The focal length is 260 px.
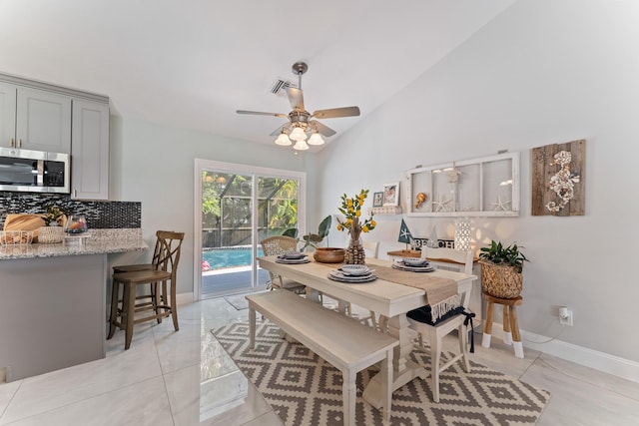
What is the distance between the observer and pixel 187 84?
2.89m

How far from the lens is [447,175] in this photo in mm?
3105

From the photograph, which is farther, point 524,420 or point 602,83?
point 602,83

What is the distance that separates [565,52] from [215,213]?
443cm

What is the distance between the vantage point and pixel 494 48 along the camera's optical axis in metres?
2.71

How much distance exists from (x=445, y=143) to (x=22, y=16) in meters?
4.03

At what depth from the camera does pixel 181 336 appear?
270 centimetres

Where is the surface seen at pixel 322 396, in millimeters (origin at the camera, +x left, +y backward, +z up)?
(-24, -1798, -1275)

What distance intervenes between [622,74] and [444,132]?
4.63ft

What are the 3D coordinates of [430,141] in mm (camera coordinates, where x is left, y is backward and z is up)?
(-1417, -3299, 915)

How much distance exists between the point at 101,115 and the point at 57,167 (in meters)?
0.70

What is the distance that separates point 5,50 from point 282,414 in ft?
11.9

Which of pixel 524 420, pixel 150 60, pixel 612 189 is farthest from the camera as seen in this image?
pixel 150 60

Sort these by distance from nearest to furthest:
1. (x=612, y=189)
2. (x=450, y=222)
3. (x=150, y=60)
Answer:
(x=612, y=189) → (x=150, y=60) → (x=450, y=222)

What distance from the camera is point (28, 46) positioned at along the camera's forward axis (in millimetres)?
2199

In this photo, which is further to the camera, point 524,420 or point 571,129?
point 571,129

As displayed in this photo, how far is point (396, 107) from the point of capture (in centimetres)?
368

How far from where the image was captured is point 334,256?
238 centimetres

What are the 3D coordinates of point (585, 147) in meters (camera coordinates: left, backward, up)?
(-2.26, -2.21, 0.56)

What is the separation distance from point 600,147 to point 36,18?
462 cm

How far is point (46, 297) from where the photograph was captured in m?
2.04

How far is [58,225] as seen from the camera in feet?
8.71
